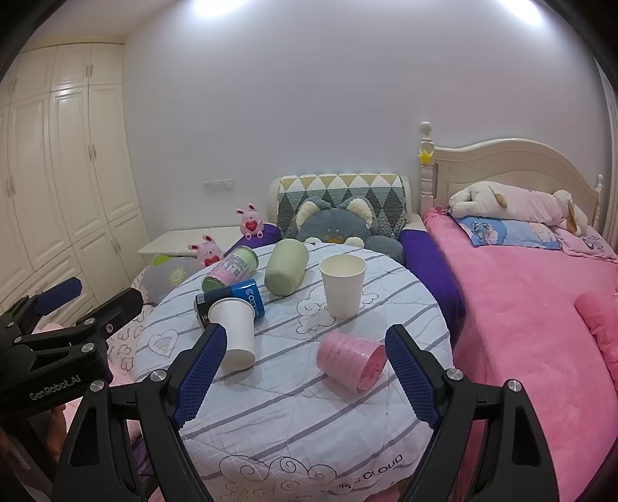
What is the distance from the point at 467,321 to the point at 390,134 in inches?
38.38

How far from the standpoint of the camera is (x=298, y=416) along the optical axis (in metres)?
0.225

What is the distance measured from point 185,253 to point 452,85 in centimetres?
180.3

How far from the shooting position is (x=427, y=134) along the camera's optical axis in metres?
0.961

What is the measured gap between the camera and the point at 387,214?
3.494ft

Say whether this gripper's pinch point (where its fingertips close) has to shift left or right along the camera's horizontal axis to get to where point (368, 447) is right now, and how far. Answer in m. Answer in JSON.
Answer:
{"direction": "right", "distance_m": 0.063}

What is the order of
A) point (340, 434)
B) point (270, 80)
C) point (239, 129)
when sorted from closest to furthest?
point (340, 434)
point (270, 80)
point (239, 129)

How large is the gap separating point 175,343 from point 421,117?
4.435 ft

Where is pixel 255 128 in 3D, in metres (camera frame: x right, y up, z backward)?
(-0.286, 0.787, -1.197)

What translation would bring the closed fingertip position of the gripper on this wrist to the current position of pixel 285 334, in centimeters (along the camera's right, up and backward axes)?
(-3.1, -6.9, -21.8)

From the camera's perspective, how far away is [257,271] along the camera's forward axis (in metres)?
0.524

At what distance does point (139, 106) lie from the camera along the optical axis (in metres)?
1.226

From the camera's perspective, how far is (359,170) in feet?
3.919

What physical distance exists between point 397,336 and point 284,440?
190mm

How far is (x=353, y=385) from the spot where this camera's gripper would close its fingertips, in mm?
140

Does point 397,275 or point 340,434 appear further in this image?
point 397,275

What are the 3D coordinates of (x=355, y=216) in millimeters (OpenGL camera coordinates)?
(222, 214, -1023)

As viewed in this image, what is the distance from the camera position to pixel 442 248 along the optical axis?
0.848 meters

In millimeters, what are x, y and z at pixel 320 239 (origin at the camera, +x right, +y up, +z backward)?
(64, 112, -1038)

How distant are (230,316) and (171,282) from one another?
1.017 metres

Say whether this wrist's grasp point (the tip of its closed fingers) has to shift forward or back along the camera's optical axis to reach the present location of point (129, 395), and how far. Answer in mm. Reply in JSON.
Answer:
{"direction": "back", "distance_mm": 70}

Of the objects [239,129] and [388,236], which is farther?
[239,129]

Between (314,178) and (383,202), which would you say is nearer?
(383,202)

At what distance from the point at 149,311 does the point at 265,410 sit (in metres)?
1.177

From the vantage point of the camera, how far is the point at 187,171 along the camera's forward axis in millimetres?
1438

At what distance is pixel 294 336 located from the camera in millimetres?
344

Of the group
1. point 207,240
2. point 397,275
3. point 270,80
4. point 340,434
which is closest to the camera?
point 340,434
